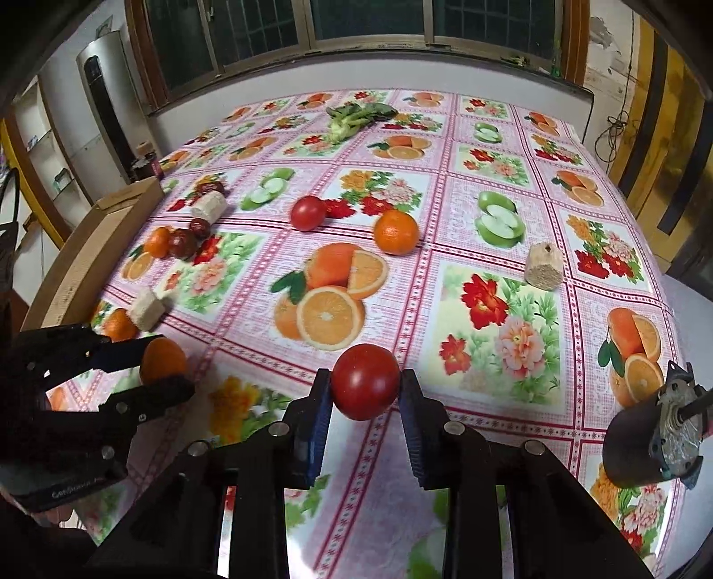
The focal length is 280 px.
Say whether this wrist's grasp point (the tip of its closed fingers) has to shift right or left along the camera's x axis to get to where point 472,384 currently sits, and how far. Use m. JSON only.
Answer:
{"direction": "right", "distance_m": 0.061}

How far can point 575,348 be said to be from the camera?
147mm

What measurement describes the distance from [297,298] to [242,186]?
20.8cm

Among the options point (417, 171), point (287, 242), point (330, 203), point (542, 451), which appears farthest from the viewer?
point (417, 171)

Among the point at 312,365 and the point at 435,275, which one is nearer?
the point at 312,365

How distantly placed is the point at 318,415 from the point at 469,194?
25.0cm

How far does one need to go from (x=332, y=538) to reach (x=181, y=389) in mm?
113

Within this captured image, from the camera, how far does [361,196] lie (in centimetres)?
25.3

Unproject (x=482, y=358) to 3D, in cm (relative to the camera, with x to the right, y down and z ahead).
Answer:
(7.2, 3.2, 15.3)

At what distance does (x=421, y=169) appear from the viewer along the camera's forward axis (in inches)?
10.92

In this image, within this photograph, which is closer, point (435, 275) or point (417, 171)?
point (435, 275)

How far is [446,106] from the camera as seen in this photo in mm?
406

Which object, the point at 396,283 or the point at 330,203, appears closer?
the point at 396,283

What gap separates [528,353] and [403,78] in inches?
52.31

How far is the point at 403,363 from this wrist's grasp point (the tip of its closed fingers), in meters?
0.036

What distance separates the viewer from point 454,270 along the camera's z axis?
0.629 feet

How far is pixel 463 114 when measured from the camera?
0.386 metres

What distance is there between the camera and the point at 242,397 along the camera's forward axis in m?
0.151

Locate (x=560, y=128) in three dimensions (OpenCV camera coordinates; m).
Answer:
(0.403, -0.364, 0.361)

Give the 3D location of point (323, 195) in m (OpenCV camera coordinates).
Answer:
(-0.041, -0.113, 0.261)

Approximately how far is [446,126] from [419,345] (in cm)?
39.2

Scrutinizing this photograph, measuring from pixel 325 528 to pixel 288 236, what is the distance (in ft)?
0.724

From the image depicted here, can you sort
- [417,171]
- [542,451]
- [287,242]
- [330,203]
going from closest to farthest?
[542,451] < [287,242] < [330,203] < [417,171]

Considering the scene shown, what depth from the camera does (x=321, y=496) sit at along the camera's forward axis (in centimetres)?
11.6

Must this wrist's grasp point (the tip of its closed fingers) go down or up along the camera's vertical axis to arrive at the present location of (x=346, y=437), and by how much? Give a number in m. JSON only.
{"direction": "down", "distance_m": 0.034}

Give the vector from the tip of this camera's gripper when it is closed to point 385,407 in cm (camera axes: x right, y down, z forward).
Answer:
(0.8, 0.5, -2.1)

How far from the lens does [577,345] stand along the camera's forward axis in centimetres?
14.8
